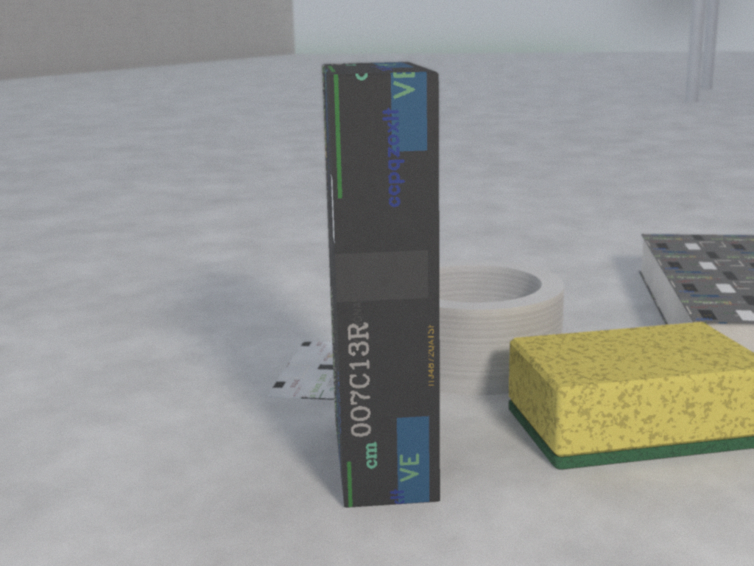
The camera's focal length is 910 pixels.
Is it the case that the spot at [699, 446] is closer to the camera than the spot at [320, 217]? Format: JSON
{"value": true}
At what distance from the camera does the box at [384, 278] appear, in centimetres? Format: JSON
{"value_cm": 34.9}
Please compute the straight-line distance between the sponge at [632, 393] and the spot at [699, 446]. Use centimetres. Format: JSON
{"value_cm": 4.5}
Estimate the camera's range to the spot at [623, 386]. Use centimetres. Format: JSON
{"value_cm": 39.6}
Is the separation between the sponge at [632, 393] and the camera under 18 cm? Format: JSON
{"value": false}
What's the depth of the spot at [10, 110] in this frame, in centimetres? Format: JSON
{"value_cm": 220.7}
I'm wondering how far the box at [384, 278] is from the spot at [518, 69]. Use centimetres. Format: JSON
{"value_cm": 317.8}
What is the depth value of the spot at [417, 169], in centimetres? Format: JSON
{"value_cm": 33.8}
